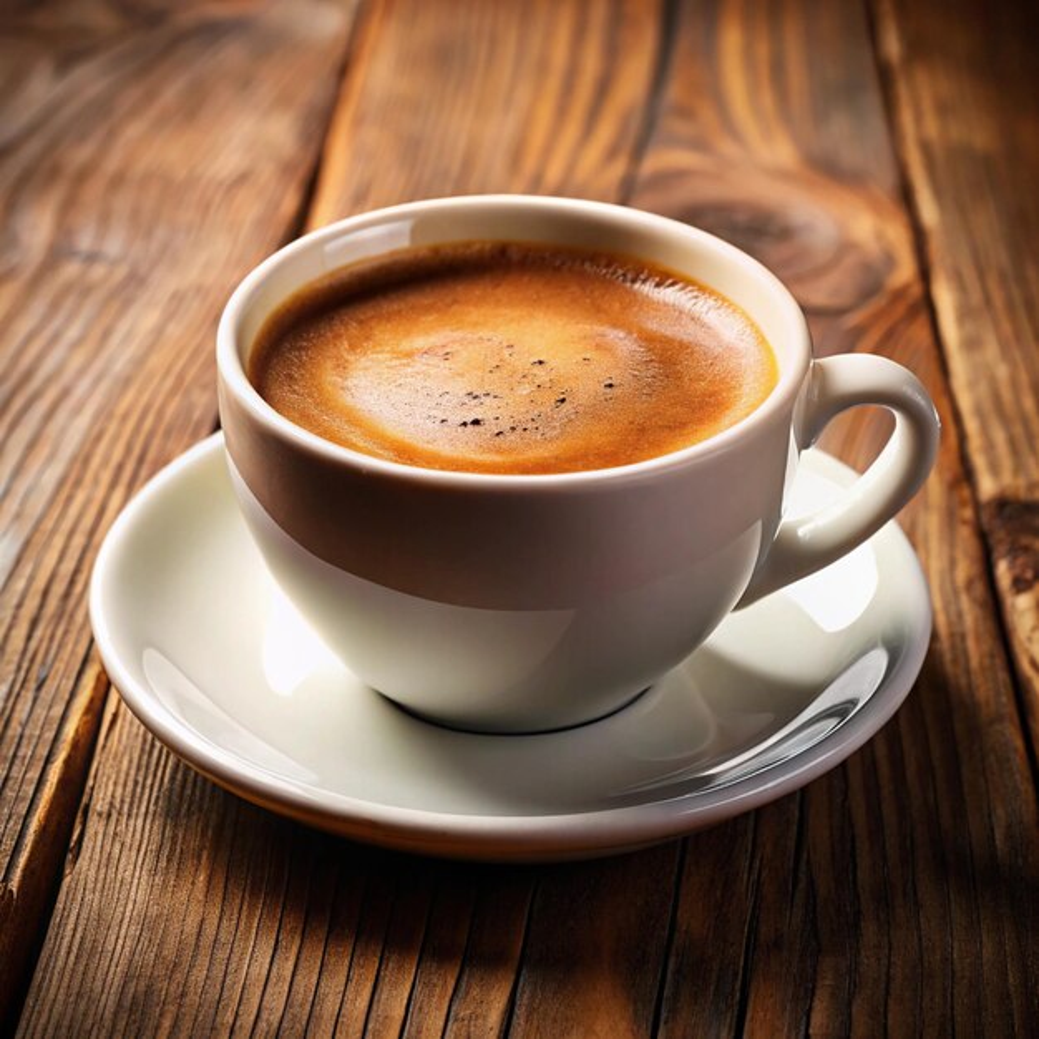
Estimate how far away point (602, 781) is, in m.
0.340
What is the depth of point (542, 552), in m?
0.324
